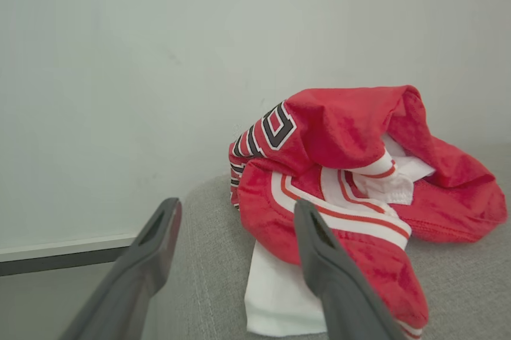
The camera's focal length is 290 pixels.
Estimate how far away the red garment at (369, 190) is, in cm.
19.9
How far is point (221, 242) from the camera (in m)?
0.238
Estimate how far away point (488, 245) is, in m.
0.200
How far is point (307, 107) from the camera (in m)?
0.200
